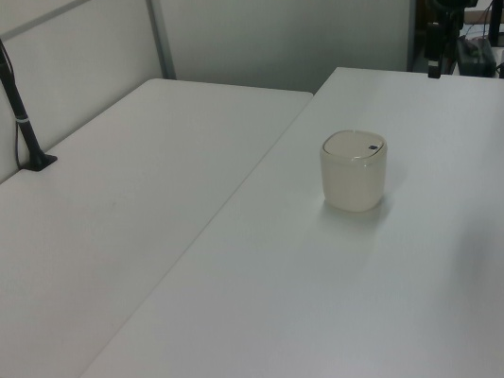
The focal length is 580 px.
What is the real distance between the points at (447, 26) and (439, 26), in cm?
3.9
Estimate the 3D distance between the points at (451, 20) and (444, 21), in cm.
2.6
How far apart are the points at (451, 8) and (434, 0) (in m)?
0.03
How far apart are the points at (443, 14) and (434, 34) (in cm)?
3.9
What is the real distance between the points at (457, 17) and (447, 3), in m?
0.06
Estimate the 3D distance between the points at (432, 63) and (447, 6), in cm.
9.6
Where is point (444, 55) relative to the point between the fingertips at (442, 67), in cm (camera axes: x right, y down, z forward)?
1.2, -3.1, 3.0
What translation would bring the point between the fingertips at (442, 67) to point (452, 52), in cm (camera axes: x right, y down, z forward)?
2.4, -3.3, 2.0
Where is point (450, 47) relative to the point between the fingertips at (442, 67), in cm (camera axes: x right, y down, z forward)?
2.0, -4.1, 1.6
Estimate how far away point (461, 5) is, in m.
0.95
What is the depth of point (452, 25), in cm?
97.6
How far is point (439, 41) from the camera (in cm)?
95.2
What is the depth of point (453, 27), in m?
0.98
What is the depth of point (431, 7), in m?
0.96
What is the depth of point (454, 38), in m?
1.05
